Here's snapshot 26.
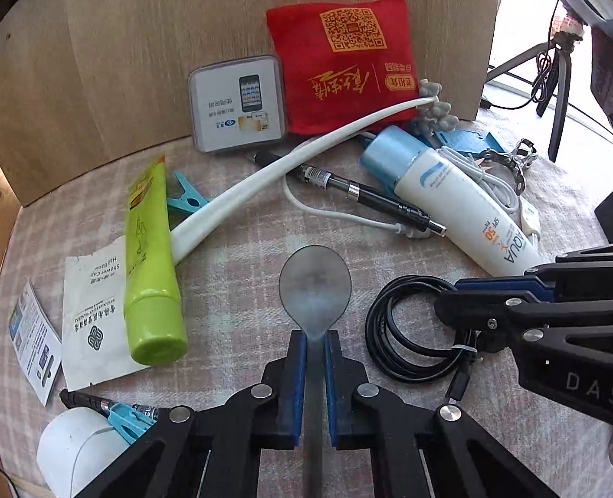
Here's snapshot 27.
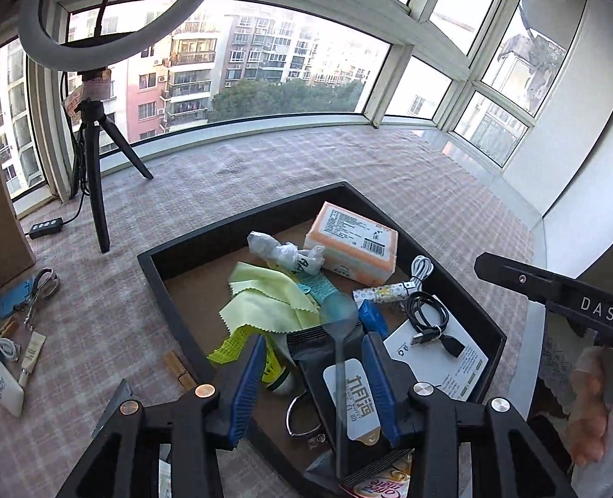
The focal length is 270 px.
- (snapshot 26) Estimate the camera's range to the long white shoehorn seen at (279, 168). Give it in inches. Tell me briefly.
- I'd estimate 5.8 inches.
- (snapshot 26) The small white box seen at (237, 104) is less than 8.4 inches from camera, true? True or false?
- true
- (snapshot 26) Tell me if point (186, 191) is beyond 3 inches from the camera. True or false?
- true
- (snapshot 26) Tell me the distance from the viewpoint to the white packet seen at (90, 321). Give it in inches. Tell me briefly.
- I'd say 4.6 inches.
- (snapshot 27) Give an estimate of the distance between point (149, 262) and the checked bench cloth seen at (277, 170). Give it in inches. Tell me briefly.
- Straight line: 12.3 inches.
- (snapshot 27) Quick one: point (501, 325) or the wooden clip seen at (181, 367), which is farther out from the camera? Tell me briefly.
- I'd go with point (501, 325).
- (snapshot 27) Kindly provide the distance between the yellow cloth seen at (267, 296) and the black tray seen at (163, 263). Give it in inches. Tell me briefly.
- It comes to 4.8 inches.
